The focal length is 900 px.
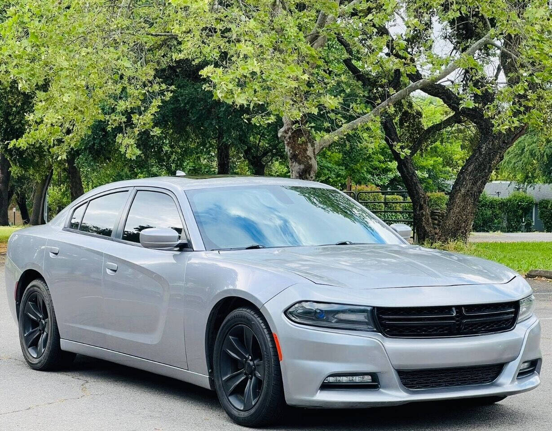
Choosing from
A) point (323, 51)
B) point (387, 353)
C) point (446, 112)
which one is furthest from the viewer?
point (446, 112)

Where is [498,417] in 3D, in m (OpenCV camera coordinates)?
(1.45, 1.32, 5.84)

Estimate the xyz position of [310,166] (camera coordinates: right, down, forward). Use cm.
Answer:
(77, -109, 1995)

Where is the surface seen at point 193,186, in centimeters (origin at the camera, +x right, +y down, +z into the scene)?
(-63, -22, 684)

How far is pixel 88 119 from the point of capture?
19.4 meters

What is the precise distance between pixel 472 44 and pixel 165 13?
870 centimetres

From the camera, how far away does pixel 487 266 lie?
592 cm

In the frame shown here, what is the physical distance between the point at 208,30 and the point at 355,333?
43.1ft

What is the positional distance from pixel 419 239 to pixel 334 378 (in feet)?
71.9

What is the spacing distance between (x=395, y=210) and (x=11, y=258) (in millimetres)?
19704

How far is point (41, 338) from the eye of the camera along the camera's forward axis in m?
7.90

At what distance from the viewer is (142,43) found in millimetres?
20094

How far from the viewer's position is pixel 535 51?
59.0 ft

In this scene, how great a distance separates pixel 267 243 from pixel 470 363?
1766 millimetres

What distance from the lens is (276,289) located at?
17.4 feet

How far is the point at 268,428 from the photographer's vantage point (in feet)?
17.8

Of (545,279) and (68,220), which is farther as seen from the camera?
(545,279)

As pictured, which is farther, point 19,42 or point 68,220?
point 19,42

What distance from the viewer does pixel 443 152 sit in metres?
57.9

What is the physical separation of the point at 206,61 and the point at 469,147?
34.8 ft

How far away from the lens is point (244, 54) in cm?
1659

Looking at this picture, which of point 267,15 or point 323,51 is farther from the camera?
point 323,51

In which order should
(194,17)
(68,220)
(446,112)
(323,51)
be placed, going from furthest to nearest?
(446,112) > (323,51) > (194,17) > (68,220)
